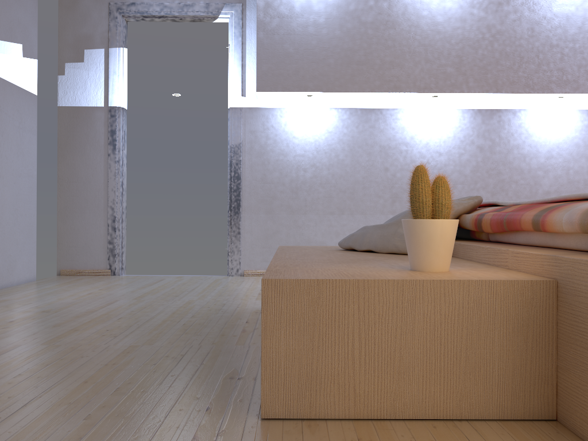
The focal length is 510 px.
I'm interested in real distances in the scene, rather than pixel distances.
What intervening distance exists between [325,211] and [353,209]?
22cm

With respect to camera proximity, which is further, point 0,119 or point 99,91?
point 99,91

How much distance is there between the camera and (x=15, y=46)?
3311 mm

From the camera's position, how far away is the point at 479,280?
1.11 metres

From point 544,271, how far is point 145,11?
370 cm

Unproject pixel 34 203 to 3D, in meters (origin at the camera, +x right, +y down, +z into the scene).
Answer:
(-1.82, -0.12, 3.56)

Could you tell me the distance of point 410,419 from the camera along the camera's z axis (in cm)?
111

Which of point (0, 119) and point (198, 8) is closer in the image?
point (0, 119)

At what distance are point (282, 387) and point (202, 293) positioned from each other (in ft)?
6.47

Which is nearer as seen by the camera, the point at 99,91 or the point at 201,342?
the point at 201,342

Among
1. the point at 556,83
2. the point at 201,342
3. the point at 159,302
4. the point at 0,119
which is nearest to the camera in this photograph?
the point at 201,342

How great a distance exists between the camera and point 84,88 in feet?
12.9

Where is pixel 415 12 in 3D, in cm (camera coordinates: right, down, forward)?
(89, -152, 373)

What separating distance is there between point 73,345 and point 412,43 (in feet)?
10.1

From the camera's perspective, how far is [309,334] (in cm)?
110

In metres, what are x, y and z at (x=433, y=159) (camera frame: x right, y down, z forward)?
(1.08, -0.47, 3.95)

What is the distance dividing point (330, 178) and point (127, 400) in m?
2.91

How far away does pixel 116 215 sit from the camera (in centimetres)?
394

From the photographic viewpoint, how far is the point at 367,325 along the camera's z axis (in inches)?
43.5

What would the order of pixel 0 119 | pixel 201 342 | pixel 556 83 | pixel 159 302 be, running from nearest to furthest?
pixel 201 342 < pixel 159 302 < pixel 0 119 < pixel 556 83

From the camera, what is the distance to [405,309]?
1104 millimetres

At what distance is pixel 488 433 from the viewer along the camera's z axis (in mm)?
1035

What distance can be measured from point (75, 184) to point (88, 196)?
14 centimetres
